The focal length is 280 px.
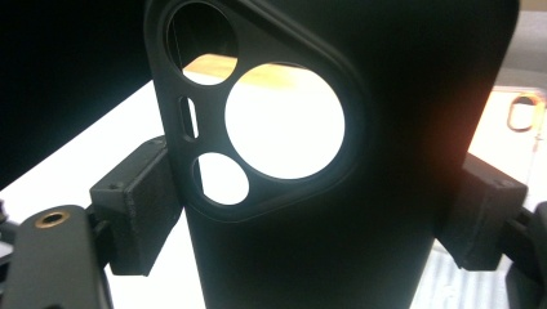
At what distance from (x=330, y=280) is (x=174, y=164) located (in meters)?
0.062

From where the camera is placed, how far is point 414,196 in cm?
7.7

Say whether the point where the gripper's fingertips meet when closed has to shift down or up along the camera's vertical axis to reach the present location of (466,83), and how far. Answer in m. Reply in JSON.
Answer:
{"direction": "up", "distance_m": 0.025}

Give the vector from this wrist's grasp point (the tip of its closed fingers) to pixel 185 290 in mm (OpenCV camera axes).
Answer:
(-98, 130, 173)

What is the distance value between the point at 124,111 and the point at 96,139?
0.079 metres

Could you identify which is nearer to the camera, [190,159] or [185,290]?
[190,159]

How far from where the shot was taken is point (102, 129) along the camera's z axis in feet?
1.751

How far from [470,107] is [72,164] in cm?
57.0

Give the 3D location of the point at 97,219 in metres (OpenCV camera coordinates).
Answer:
(-0.044, 0.016, 0.070)

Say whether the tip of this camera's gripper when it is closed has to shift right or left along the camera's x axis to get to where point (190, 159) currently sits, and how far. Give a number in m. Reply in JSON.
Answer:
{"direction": "left", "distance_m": 0.034}

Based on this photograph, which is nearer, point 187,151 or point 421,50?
point 421,50

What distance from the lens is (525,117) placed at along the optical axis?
34.2cm

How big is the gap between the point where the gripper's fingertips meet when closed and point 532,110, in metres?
0.402

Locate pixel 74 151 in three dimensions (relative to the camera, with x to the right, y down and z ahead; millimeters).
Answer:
(-361, -7, 507)

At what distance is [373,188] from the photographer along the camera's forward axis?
7.6 centimetres

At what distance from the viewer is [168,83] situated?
0.250 feet

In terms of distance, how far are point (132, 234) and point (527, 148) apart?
39.7cm

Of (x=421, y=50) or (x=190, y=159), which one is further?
(x=190, y=159)

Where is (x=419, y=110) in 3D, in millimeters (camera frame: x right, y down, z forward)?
(36, -11, 68)

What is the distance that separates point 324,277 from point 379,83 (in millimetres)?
62

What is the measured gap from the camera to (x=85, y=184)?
434 mm

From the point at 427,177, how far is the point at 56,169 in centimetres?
58.3

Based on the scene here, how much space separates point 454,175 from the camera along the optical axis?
0.075 m

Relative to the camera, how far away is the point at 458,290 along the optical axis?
0.751ft

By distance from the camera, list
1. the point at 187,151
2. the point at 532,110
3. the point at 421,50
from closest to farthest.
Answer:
the point at 421,50, the point at 187,151, the point at 532,110

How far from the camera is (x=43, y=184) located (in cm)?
46.0

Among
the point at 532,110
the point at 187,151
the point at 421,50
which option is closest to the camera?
the point at 421,50
